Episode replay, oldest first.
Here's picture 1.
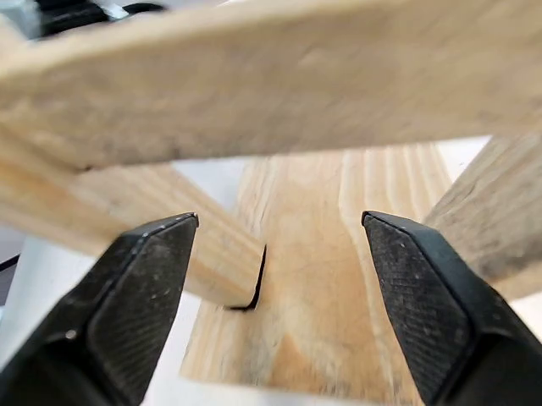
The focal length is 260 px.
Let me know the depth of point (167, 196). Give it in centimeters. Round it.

~10 centimeters

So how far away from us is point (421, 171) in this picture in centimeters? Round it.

~18 centimeters

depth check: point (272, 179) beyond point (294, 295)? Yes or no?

yes

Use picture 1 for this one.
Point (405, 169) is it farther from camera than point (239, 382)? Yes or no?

yes

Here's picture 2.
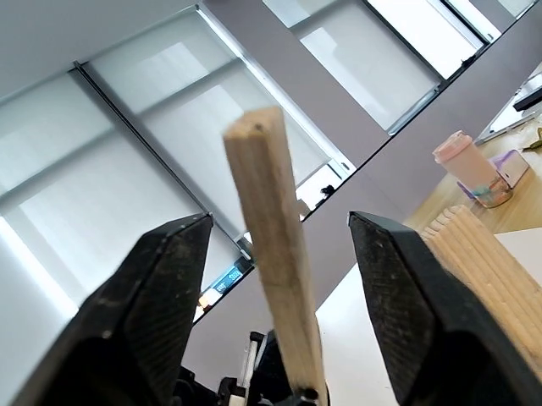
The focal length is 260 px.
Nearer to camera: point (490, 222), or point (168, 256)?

point (168, 256)

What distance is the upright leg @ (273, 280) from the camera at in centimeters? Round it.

~7 centimeters

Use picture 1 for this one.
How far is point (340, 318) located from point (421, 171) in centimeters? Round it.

~12 centimeters

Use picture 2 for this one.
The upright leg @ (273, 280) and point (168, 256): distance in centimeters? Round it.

~3 centimeters

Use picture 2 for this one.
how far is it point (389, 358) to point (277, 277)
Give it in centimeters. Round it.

~4 centimeters

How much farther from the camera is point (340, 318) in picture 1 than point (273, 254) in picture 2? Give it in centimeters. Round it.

6 centimeters

